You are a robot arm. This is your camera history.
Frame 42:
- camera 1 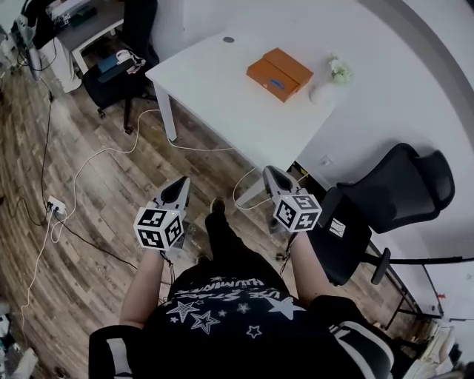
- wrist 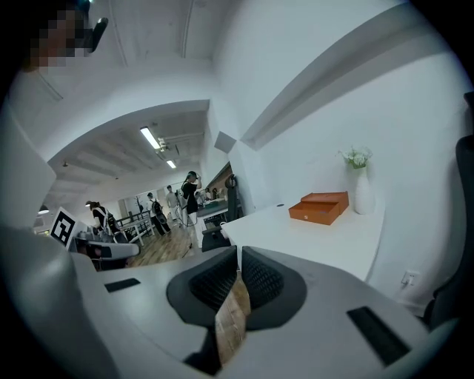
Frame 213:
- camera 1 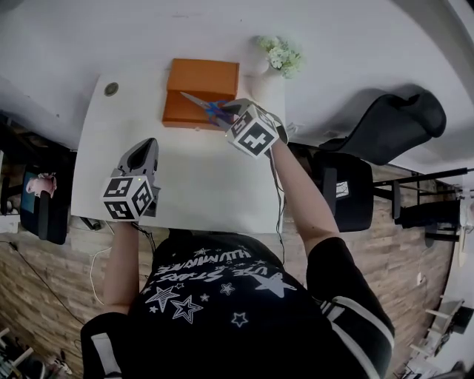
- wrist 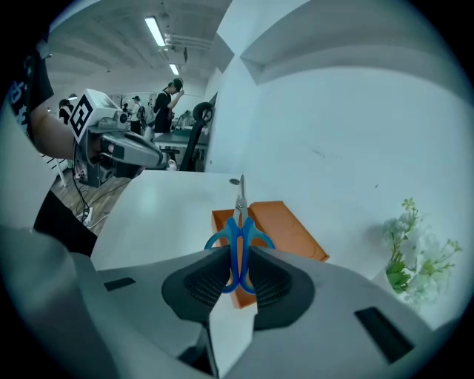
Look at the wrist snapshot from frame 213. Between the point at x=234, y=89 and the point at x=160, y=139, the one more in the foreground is the point at x=234, y=89.
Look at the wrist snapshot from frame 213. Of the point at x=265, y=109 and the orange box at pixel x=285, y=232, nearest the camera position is the orange box at pixel x=285, y=232.
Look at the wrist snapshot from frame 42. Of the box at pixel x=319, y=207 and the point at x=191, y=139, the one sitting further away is the point at x=191, y=139.
